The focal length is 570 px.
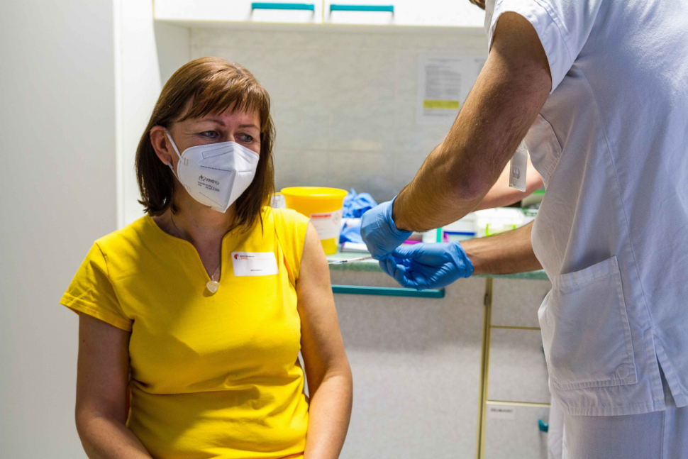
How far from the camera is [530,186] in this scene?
1.38 m

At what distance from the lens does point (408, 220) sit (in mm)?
1048

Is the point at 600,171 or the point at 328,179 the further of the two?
the point at 328,179

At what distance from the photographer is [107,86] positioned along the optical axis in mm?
1765

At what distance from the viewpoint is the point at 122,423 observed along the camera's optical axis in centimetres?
111

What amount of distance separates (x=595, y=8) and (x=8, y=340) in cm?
201

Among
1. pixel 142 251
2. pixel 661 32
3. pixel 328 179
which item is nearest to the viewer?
pixel 661 32

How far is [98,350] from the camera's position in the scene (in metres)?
1.08

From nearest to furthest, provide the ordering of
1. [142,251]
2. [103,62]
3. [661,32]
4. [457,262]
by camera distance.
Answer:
[661,32]
[142,251]
[457,262]
[103,62]

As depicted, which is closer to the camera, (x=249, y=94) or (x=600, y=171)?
(x=600, y=171)

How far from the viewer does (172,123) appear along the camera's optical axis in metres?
1.18

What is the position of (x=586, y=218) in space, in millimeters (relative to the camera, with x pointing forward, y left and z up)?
(814, -347, 16)

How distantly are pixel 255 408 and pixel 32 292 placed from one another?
3.82ft

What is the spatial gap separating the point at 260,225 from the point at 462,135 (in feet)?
1.99

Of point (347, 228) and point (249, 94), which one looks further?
point (347, 228)

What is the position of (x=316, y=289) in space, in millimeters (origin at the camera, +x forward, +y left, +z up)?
(1259, 60, -132)

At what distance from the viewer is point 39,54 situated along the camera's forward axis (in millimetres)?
1772

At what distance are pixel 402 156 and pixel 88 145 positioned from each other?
1242mm

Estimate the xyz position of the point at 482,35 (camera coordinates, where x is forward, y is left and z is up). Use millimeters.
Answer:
(2287, -558, 782)

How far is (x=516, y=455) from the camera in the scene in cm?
189

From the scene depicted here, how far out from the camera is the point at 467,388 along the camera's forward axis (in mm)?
1890

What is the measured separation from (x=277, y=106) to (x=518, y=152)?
1.65 metres

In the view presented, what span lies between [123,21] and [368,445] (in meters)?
1.60
